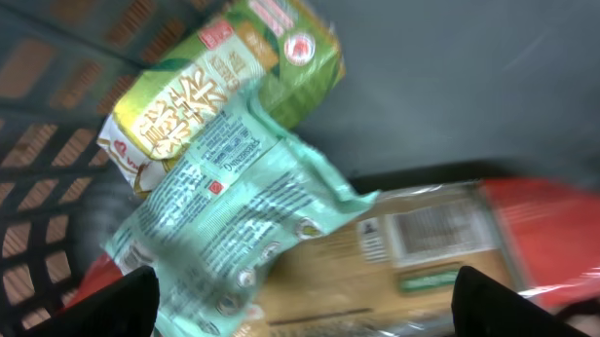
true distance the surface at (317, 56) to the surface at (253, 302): 0.128 m
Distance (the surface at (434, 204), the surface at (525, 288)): 0.051 m
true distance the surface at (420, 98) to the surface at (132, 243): 0.178 m
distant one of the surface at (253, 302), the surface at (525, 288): the surface at (253, 302)
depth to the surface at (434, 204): 0.156 m
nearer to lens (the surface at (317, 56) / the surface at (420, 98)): the surface at (317, 56)
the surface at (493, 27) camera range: 0.183 m
